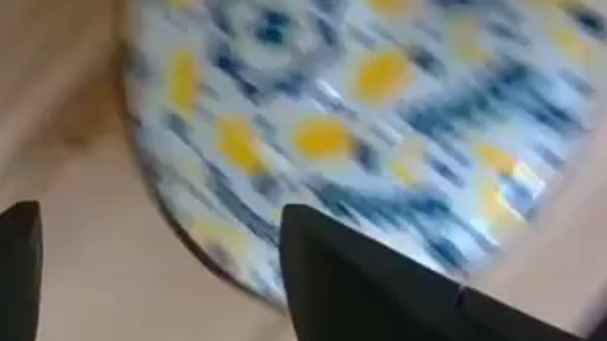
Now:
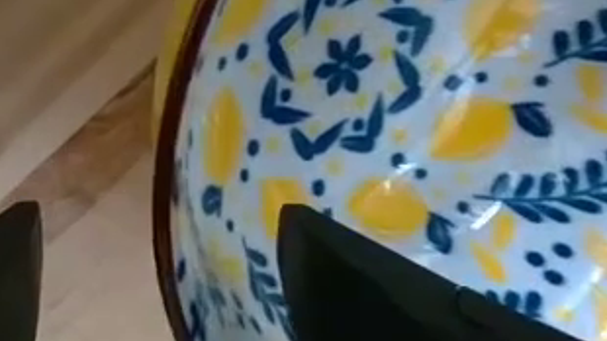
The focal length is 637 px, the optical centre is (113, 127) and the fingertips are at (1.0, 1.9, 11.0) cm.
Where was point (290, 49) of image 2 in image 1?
[229, 12]
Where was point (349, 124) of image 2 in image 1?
[285, 73]
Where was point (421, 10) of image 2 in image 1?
out of view
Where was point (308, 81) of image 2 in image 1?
[247, 38]
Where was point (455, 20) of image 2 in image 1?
out of view
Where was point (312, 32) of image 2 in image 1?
out of view
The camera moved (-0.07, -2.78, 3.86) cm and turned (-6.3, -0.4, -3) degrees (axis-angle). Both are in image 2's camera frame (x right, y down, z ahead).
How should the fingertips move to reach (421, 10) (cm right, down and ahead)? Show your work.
In image 1: out of view, so can't triangulate
Depth by eye ≈ 12.6 cm
Right of the camera = (x - centre x) * depth / focal length = (421 - 113) * 12.6 / 637 = 6.1 cm
Down from the camera = (y - centre y) * depth / focal length = (10 - 127) * 12.6 / 637 = -2.3 cm
Offset = (right, down, depth) - fingertips = (6.1, -2.3, 12.6) - (1.0, 1.9, 11.0) = (5.1, -4.2, 1.6) cm
Would closing now pinch that exact spot? no
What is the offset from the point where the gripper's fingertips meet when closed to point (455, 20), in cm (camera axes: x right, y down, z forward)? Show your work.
In image 1: out of view, so can't triangulate
Depth by eye ≈ 12.8 cm
Right of the camera = (x - centre x) * depth / focal length = (455 - 113) * 12.8 / 637 = 6.9 cm
Down from the camera = (y - centre y) * depth / focal length = (20 - 127) * 12.8 / 637 = -2.2 cm
Offset = (right, down, depth) - fingertips = (6.9, -2.2, 12.8) - (1.0, 1.9, 11.0) = (5.9, -4.1, 1.8) cm
Would closing now pinch that exact spot? no
